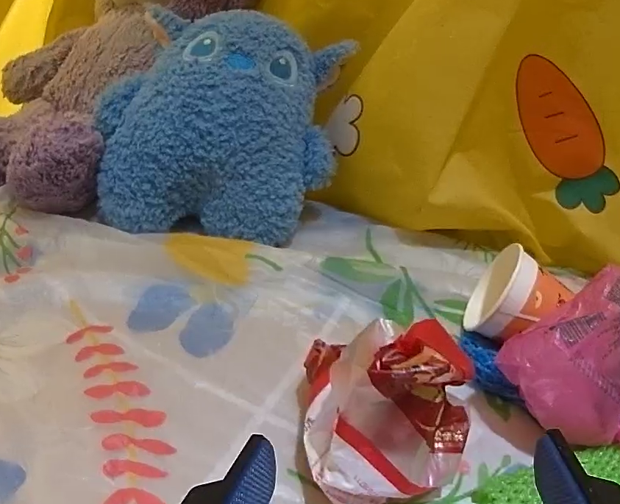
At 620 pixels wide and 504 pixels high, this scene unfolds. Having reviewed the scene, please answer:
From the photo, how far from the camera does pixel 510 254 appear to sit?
0.968ft

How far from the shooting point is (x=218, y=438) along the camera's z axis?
192 millimetres

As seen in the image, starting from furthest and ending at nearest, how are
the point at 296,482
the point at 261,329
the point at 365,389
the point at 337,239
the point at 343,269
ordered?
1. the point at 337,239
2. the point at 343,269
3. the point at 261,329
4. the point at 296,482
5. the point at 365,389

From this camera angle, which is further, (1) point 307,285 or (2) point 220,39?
(2) point 220,39

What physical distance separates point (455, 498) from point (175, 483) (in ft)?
0.425

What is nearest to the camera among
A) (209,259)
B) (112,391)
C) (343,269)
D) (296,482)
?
(296,482)

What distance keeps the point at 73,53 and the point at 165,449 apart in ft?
1.437

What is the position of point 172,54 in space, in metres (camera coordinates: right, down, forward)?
(-0.118, -0.162, 0.330)

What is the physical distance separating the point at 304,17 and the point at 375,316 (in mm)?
295

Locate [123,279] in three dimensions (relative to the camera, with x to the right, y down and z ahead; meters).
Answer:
(-0.121, 0.013, 0.271)

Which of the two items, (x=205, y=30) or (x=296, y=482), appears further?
(x=205, y=30)

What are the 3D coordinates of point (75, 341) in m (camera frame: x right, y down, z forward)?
(-0.135, 0.043, 0.225)

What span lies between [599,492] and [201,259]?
0.267m

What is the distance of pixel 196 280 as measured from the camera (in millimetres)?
284

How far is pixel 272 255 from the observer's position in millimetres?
314

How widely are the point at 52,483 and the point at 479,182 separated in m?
0.386

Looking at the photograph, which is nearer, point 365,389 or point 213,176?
point 365,389

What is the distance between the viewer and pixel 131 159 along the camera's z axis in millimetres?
310

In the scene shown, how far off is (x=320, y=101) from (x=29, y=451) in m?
0.359

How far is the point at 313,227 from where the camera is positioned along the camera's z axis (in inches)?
15.33

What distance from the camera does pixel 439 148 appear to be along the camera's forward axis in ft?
1.123

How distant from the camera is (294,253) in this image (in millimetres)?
321

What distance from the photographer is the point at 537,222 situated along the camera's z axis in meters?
0.425
